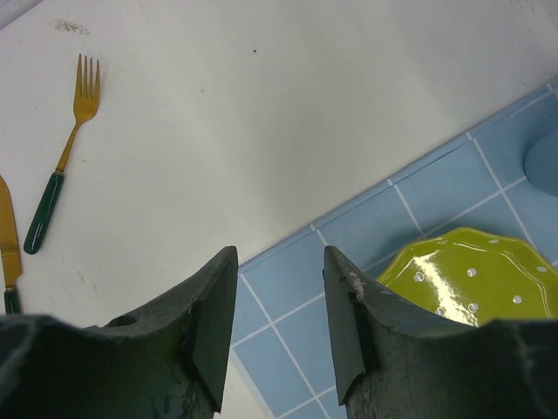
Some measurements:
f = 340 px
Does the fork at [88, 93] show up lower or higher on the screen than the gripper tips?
The fork at [88, 93] is higher in the image.
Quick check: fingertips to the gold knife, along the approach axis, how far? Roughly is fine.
About 110 millimeters.
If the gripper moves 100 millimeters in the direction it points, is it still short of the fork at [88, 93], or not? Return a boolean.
True
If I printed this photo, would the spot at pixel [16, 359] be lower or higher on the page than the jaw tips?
In the photo, the spot at pixel [16, 359] appears lower than the jaw tips.
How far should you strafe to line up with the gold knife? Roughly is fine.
262 millimeters left, approximately.
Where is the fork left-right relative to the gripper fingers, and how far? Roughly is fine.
Roughly 181 millimeters left for the fork.
